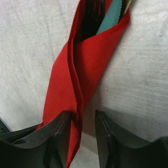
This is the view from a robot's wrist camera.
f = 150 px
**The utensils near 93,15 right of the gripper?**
Yes

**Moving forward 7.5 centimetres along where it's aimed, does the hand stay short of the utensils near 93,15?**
No

